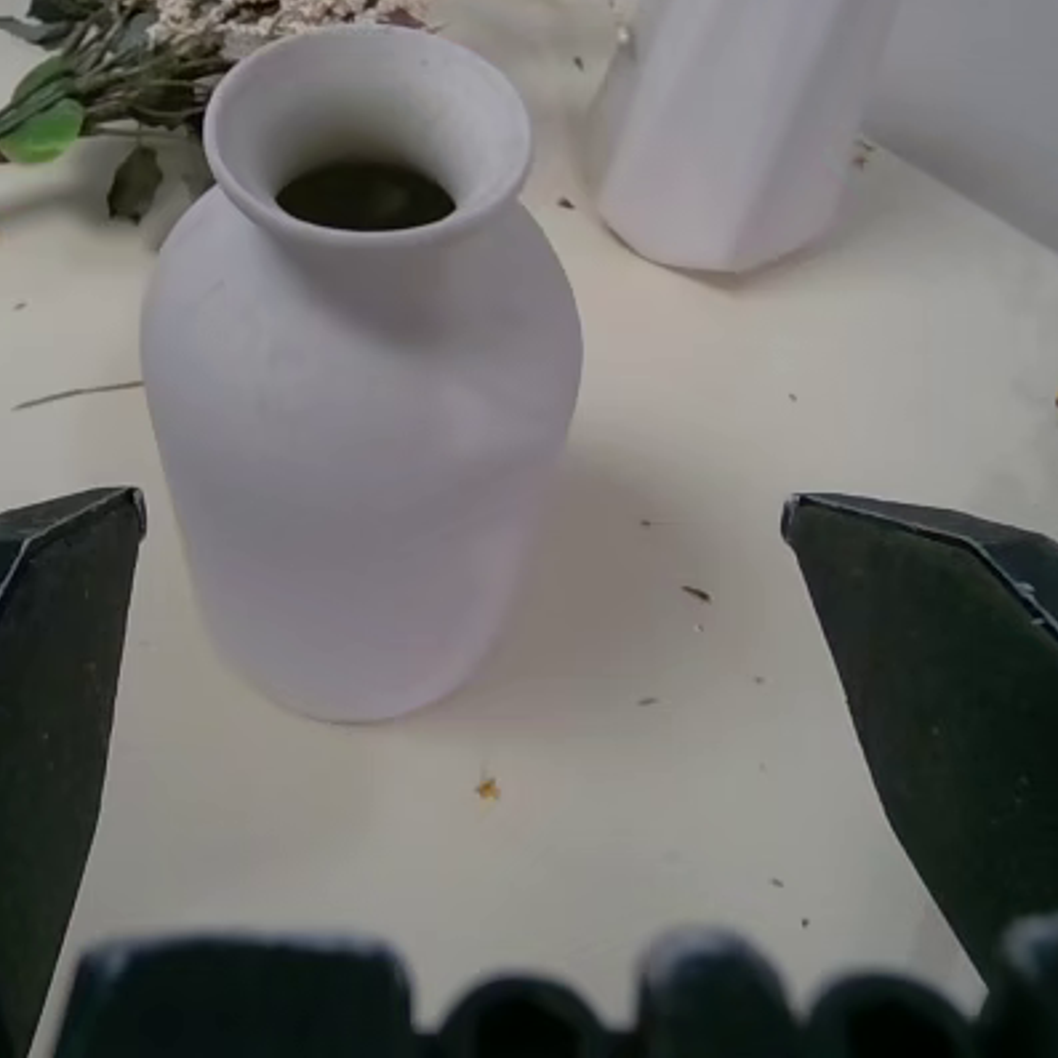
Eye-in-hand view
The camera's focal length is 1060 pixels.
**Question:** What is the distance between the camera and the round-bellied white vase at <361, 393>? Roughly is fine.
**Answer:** Around 17 centimetres.

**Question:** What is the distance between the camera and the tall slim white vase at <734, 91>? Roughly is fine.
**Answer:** Around 30 centimetres.

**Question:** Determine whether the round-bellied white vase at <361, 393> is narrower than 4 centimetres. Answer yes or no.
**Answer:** No.

